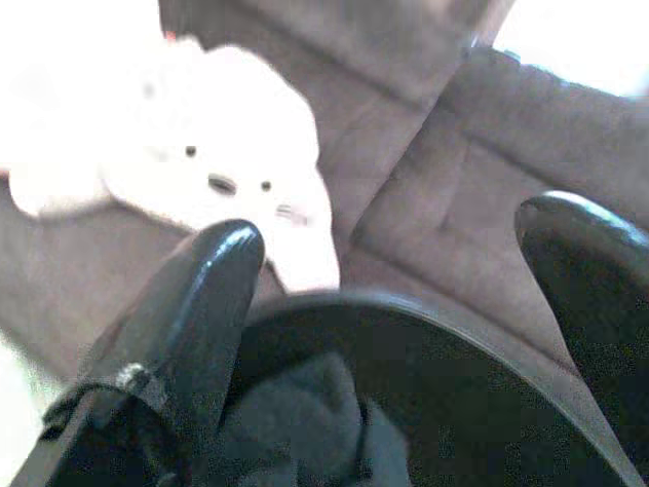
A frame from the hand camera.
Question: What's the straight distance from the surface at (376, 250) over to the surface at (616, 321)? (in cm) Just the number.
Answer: 84.9

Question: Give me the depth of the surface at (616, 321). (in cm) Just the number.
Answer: 7.2

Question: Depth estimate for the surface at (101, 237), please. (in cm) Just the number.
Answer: 63.2

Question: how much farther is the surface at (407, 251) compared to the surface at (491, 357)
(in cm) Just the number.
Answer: 58.1

